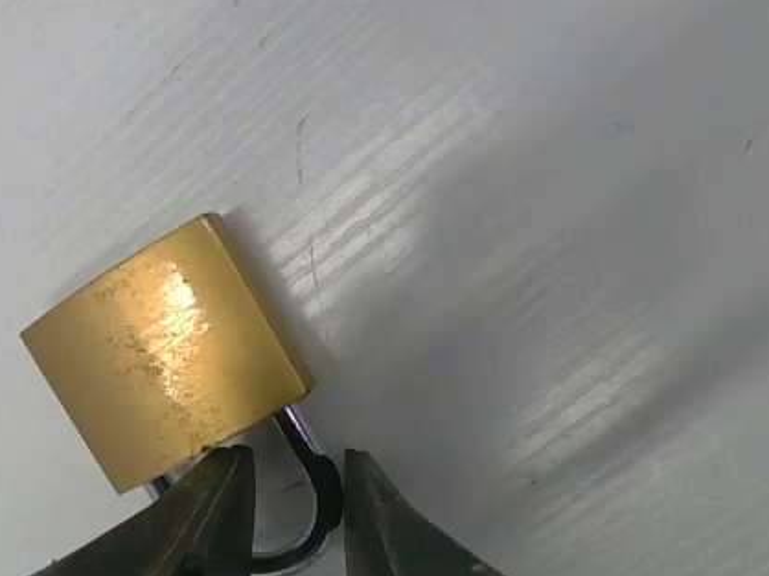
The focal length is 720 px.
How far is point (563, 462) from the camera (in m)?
0.144
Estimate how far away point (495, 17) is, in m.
0.129
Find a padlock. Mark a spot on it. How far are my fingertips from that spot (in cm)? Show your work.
Where the fingertips would meet: pixel (296, 460), depth: about 15.0 cm
Padlock: pixel (166, 357), depth: about 13.3 cm
Forward = object depth - fingertip depth = 13.3 - 15.0 = -1.7 cm
Right of the fingertips: about -2.4 cm
Down from the fingertips: about -2.1 cm
Distance = sqrt(forward^2 + right^2 + down^2) = sqrt((-1.7)^2 + (-2.4)^2 + (-2.1)^2) = 3.6 cm
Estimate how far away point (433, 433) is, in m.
0.148
